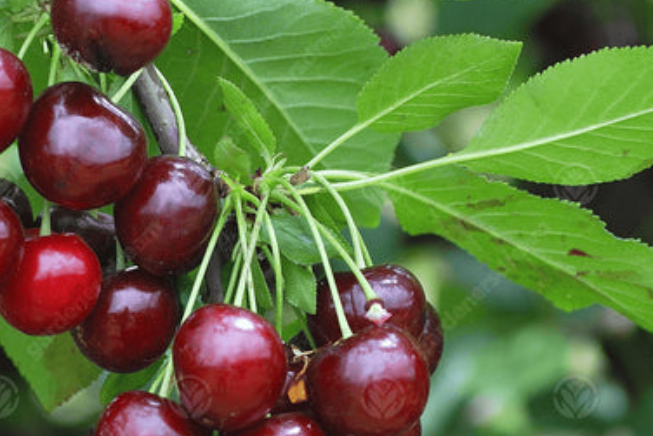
How broad is the cherry seen at x=80, y=146, in centimeters? A rough figure will do. Answer: 2
Where along the depth axis is the green leaf seen at x=436, y=80, counting from the camera, in centimeters? A rough figure will do. Answer: 35
